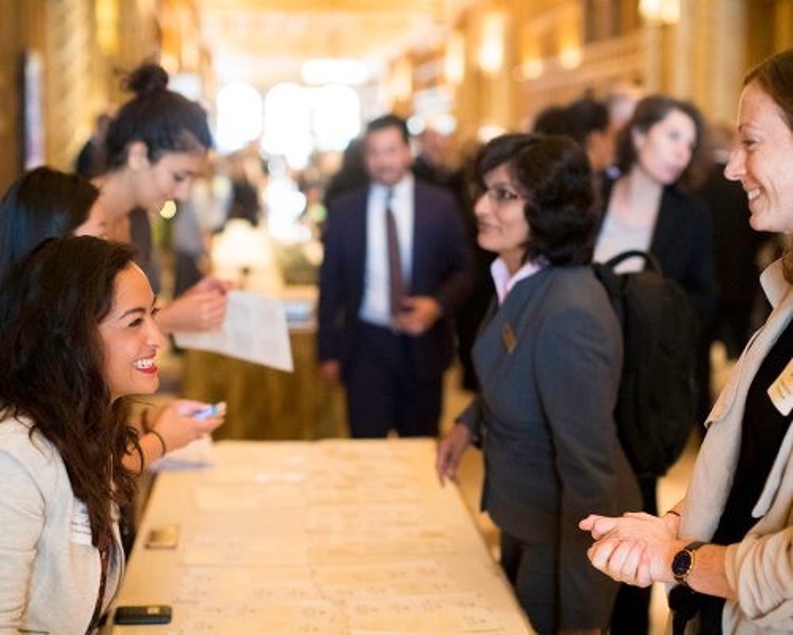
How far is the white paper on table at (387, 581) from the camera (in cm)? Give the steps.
Edges: (316, 584), (453, 575)
Physical size parallel to the image plane ~ 29.9 cm
Apparent size = sqrt((453 - 316)**2 + (584 - 575)**2) = 137 px
Focal length ~ 1020 px
Depth = focal length * physical size / apparent size = 1020 * 29.9 / 137 = 222.6 cm
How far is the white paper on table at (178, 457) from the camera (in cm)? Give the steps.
Edges: (151, 471), (212, 442)
Physical size parallel to the image plane ~ 17.4 cm
Apparent size = sqrt((212 - 151)**2 + (471 - 442)**2) = 68 px
Depth = focal length * physical size / apparent size = 1020 * 17.4 / 68 = 261.0 cm
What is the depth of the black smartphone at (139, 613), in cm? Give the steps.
Edges: (114, 615), (171, 614)
Physical size parallel to the image plane ~ 11.1 cm
Apparent size = sqrt((171 - 114)**2 + (615 - 614)**2) = 57 px
Depth = focal length * physical size / apparent size = 1020 * 11.1 / 57 = 198.6 cm
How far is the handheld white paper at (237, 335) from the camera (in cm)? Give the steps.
Edges: (173, 336), (293, 363)
Physical size parallel to the image plane ~ 36.2 cm
Apparent size = sqrt((293 - 173)**2 + (363 - 336)**2) = 123 px
Depth = focal length * physical size / apparent size = 1020 * 36.2 / 123 = 300.2 cm
